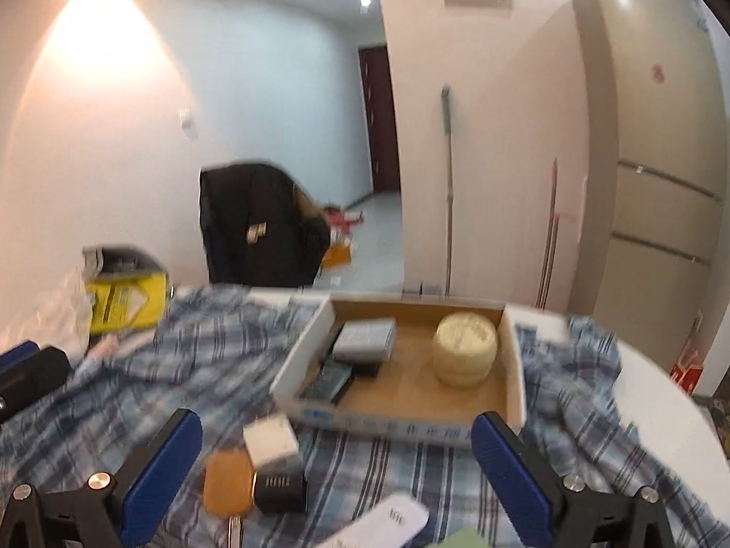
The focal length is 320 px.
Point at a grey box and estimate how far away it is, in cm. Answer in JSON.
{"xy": [365, 339], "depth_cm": 36.4}
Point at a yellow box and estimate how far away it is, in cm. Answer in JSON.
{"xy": [127, 296], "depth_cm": 57.8}
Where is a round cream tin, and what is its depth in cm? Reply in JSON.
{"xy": [464, 350], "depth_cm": 31.0}
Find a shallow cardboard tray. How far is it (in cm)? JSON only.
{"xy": [514, 367], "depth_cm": 29.6}
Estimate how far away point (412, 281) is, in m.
1.794
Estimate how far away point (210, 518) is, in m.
0.230
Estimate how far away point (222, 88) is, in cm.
178.9
